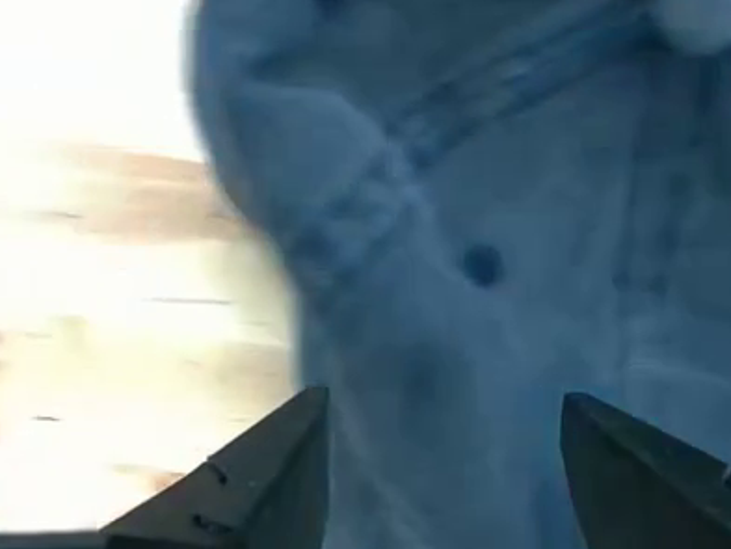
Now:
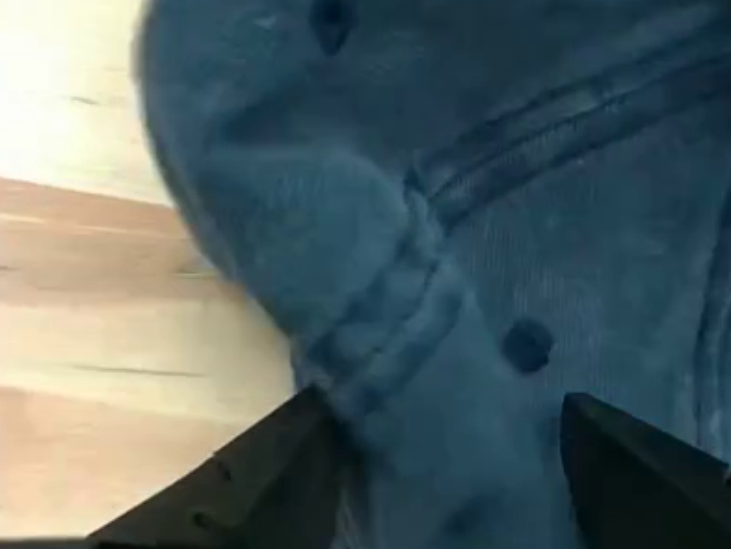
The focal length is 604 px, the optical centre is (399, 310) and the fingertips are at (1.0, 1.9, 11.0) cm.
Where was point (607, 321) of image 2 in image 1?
[546, 245]
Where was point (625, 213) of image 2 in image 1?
[557, 157]
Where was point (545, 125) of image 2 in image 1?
[490, 86]
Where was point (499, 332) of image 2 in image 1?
[458, 251]
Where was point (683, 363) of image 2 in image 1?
[607, 279]
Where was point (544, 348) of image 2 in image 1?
[495, 266]
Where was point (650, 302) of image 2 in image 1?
[579, 230]
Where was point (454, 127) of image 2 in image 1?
[420, 87]
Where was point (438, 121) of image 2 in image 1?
[407, 82]
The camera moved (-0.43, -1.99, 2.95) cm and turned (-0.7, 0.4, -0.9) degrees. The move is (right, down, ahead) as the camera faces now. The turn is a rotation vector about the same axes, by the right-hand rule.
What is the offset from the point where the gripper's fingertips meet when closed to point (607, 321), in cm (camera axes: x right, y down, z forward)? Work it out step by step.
In image 1: (546, 245)
Lens distortion: small
With the camera's turn undone = (546, 245) rotated by (0.7, -0.4, 0.9) degrees = (543, 240)
Parallax in y = 240 - 321 = -81 px
Pixels from centre = 240 - 310 = -70 px
Depth = (focal length * move down - pixels from centre * move ahead) / parallax = (604 * (-1.99) - (-70) * 2.95) / (-81) = (-1201.96 - (-206.5)) / (-81) = -995.46 / (-81) = 12.3 cm
Right of the camera = (x - centre x) * depth / focal length = (607 - 399) * 12.3 / 604 = 4.2 cm
Down from the camera = (y - centre y) * depth / focal length = (321 - 310) * 12.3 / 604 = 0.2 cm
From the fingertips = (right, down, depth) - fingertips = (4.2, 0.2, 12.3) - (1.0, 1.9, 11.0) = (3.2, -1.7, 1.3) cm
Between the fingers? no
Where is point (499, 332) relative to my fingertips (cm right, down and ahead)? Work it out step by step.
In image 1: (458, 251)
Lens distortion: small
With the camera's turn undone = (458, 251) rotated by (0.7, -0.4, 0.9) degrees = (455, 244)
Parallax in y = 244 - 332 = -88 px
Pixels from centre = 244 - 310 = -66 px
Depth = (focal length * move down - pixels from centre * move ahead) / parallax = (604 * (-1.99) - (-66) * 2.95) / (-88) = (-1201.96 - (-194.7)) / (-88) = -1007.26 / (-88) = 11.4 cm
Right of the camera = (x - centre x) * depth / focal length = (499 - 399) * 11.4 / 604 = 1.9 cm
Down from the camera = (y - centre y) * depth / focal length = (332 - 310) * 11.4 / 604 = 0.4 cm
From the fingertips = (right, down, depth) - fingertips = (1.9, 0.4, 11.4) - (1.0, 1.9, 11.0) = (0.9, -1.5, 0.4) cm
Between the fingers? maybe
